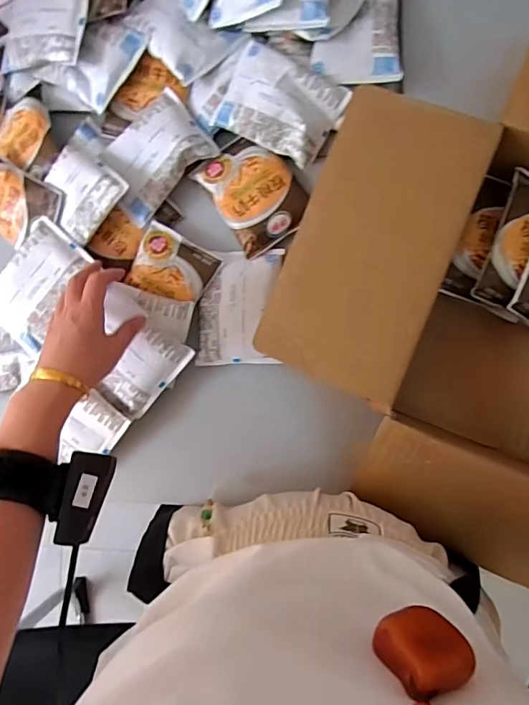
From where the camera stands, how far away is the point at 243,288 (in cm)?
51.5

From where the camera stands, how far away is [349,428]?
1.539ft

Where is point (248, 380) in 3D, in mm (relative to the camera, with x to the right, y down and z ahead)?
(-18, 30, 518)

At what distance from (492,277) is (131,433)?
1.359ft

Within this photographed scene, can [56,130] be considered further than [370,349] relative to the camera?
Yes

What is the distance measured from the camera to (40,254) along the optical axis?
51.6 cm

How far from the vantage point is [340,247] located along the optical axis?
410 millimetres

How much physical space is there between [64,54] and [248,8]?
20.4cm

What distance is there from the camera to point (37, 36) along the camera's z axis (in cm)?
52.2

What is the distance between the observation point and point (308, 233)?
1.363 feet

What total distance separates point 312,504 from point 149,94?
0.477 m

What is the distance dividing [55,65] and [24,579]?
1.763ft

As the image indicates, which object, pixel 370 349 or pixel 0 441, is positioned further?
pixel 370 349

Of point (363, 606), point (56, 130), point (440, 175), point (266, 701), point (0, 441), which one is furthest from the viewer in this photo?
point (56, 130)

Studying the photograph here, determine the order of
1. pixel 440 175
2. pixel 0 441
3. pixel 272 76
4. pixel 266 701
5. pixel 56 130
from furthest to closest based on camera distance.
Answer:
pixel 56 130 → pixel 272 76 → pixel 440 175 → pixel 0 441 → pixel 266 701

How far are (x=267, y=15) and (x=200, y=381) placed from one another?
0.393 metres

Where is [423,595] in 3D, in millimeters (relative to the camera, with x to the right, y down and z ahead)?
(95, 145, 281)

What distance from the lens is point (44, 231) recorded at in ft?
1.716

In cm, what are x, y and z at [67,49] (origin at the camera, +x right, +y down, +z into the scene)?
(-21.3, -32.7, 50.8)

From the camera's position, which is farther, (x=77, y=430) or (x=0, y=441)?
(x=77, y=430)

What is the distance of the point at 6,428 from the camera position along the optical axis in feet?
1.176

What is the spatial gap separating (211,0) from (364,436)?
48.6 cm

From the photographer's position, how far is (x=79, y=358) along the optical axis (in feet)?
1.291
